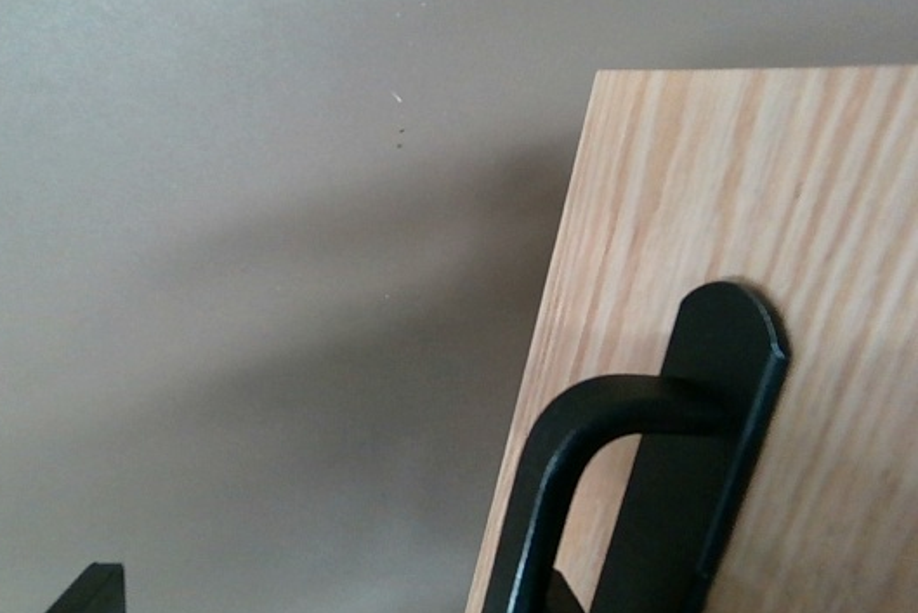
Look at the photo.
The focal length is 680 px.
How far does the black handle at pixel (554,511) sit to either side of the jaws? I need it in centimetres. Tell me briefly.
About 4.6 cm to the right, I think.
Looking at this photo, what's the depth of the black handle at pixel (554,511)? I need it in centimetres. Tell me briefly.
Depth: 12.4 cm.
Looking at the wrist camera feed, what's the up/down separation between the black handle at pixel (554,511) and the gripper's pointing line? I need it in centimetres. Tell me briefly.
A correction of 2.5 cm up.
